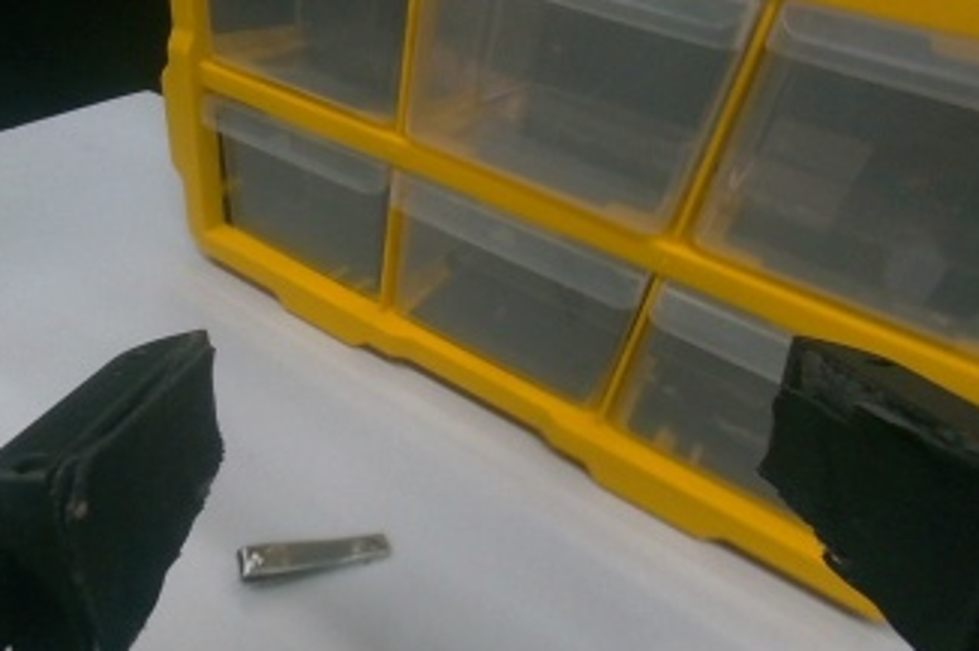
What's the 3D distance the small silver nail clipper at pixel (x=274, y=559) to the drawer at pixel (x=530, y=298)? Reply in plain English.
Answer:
The 3D distance between the small silver nail clipper at pixel (x=274, y=559) and the drawer at pixel (x=530, y=298) comes to 5.8 inches.
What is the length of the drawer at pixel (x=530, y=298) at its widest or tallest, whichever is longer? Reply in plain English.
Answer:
Based on the photo, the length of the drawer at pixel (x=530, y=298) is estimated at 4.3 inches.
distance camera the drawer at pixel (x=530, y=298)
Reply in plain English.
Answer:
The z-distance from the camera to the drawer at pixel (x=530, y=298) is 11.2 inches.
